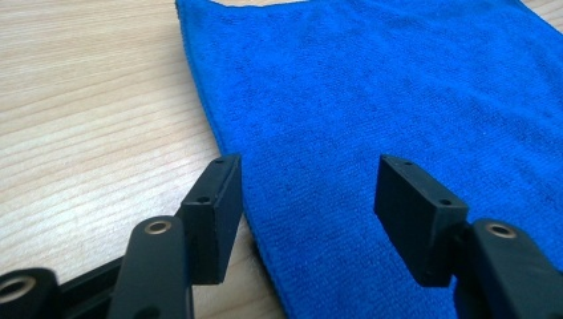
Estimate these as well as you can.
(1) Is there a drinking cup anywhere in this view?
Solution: No, there isn't.
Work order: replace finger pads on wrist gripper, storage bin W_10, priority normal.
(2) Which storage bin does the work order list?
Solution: The work order lists storage bin W_10.
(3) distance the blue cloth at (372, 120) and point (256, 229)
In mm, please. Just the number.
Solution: 101
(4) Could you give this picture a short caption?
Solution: Gripper over a blue cloth
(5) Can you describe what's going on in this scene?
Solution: A blue cloth with a fine, fuzzy texture lies on a light wood-grain surface. Two black gripper fingers reach in from the bottom of the view, one on each side, with nothing held between them.
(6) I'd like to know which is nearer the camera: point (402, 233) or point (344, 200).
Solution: point (402, 233)
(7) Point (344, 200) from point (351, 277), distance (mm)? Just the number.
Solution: 39
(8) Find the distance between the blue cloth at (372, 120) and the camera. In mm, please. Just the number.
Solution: 184
